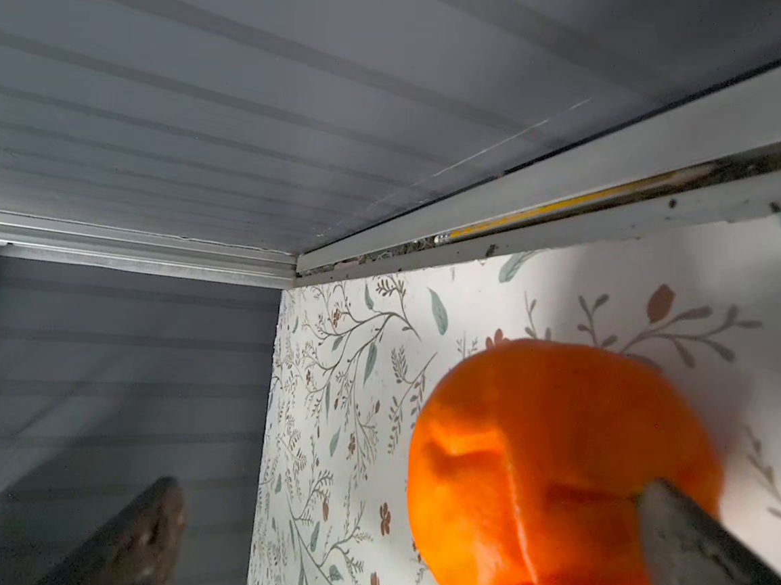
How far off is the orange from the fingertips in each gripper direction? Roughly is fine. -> 3 centimeters right, then 1 centimeter up, then 1 centimeter forward
